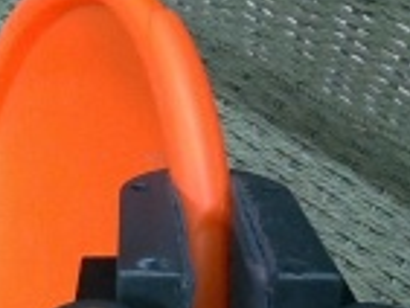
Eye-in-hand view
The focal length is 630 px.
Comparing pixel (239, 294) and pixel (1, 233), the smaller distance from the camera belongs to pixel (239, 294).
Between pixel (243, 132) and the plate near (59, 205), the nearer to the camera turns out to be the plate near (59, 205).
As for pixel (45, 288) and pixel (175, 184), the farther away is pixel (45, 288).
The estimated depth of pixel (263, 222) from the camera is 87mm.
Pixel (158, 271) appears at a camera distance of 74mm.
